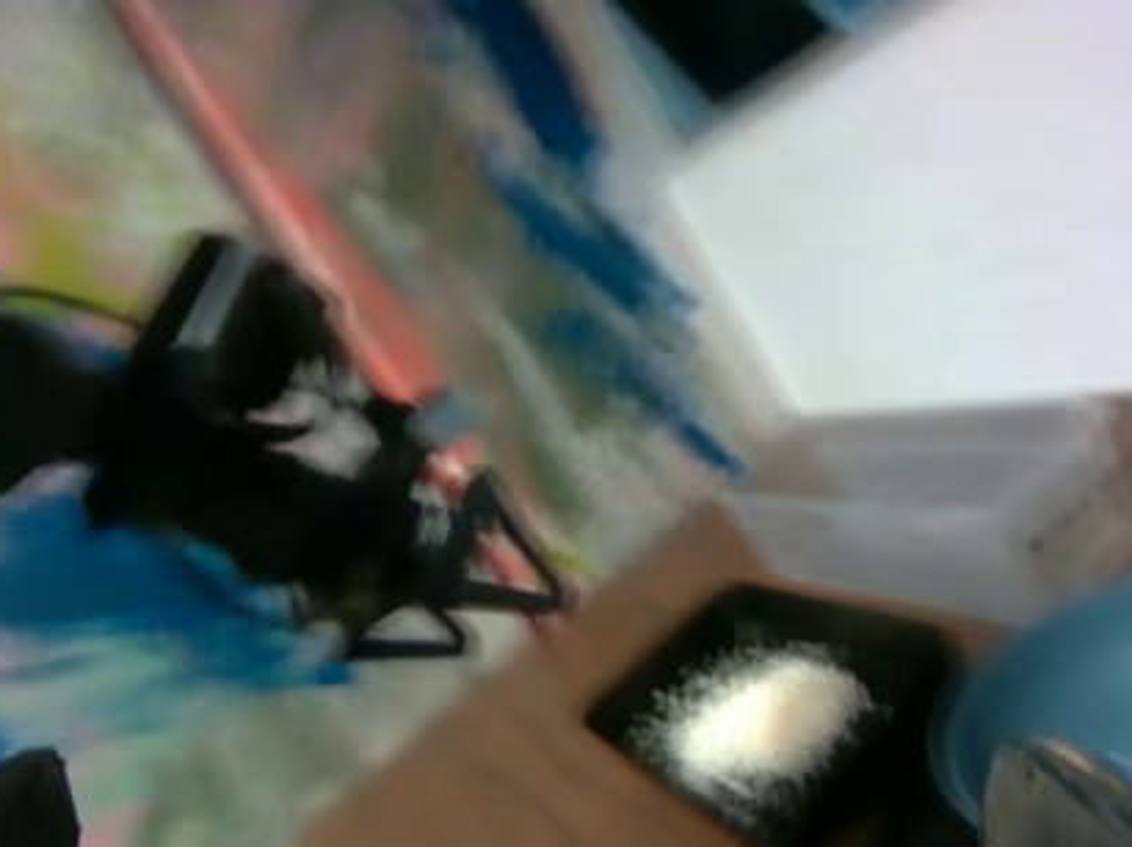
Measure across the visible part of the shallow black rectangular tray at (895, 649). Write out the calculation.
Physical span ≈ 18.8 cm
Edges: (703, 809), (852, 607)
Apparent span = √((852 - 703)² + (809 - 607)²) = 251 px
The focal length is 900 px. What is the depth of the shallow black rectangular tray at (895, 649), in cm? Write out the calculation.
Distance = focal length · physical span / apparent span = 900 · 18.8 / 251 = 67.4 cm
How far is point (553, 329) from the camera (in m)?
1.07
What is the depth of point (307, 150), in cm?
96.1
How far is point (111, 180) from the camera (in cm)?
89.4
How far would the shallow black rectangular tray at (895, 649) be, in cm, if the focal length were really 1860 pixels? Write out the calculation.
Distance = focal length · physical span / apparent span = 1860 · 18.8 / 251 = 139.3 cm
